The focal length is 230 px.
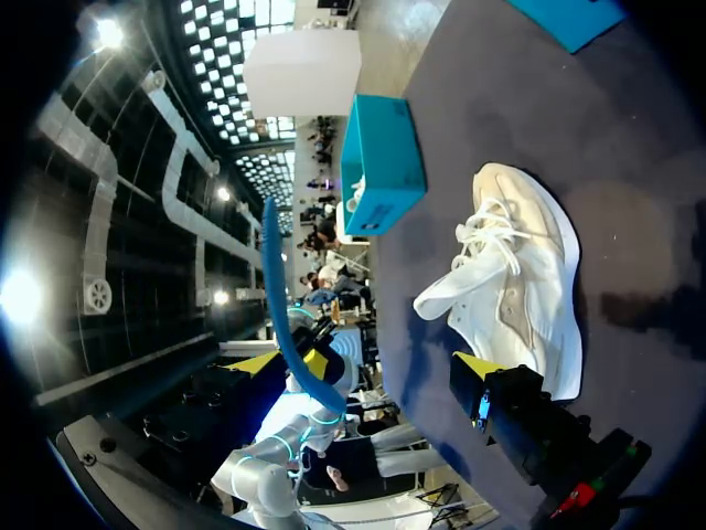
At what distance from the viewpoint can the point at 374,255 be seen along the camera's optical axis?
95.9 cm

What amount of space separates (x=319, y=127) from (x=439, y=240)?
7.551m

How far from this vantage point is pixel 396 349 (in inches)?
30.21

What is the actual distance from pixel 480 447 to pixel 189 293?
678.6 cm

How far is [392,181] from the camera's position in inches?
18.10

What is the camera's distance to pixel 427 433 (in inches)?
20.37

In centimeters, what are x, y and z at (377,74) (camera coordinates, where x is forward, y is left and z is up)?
(295.1, -16.3, 340.1)

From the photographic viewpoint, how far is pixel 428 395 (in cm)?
52.0

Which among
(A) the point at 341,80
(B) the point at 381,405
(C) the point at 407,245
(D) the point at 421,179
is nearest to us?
(D) the point at 421,179

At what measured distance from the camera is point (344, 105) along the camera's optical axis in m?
4.908

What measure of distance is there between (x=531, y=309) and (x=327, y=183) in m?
7.314

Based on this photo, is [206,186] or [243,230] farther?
[243,230]

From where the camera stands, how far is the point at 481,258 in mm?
173

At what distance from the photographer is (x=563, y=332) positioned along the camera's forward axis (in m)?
0.146

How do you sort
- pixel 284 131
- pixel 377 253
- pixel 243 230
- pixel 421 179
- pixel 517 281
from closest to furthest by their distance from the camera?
1. pixel 517 281
2. pixel 421 179
3. pixel 377 253
4. pixel 284 131
5. pixel 243 230

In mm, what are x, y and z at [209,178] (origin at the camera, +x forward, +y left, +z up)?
(5649, 5040, 2934)

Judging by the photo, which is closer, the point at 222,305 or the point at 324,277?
the point at 324,277

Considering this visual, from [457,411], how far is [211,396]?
1.543 feet

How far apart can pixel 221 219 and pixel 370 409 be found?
23.276ft

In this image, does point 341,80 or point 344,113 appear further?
point 344,113

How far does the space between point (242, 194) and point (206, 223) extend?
80.17 inches

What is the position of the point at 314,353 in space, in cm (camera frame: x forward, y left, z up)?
(27.6, 6.8, -10.5)

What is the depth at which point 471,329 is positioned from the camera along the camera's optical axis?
21.4 centimetres
